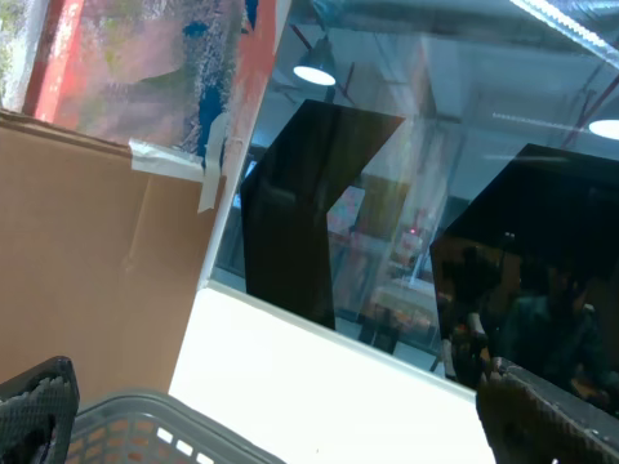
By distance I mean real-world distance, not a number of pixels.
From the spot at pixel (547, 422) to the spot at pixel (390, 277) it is 70.3 cm.
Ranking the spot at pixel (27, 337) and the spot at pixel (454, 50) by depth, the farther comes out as the spot at pixel (454, 50).
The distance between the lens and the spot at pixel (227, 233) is 87.1 cm.
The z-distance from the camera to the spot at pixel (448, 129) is 73.2 cm.
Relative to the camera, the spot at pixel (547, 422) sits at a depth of 7.3 cm.
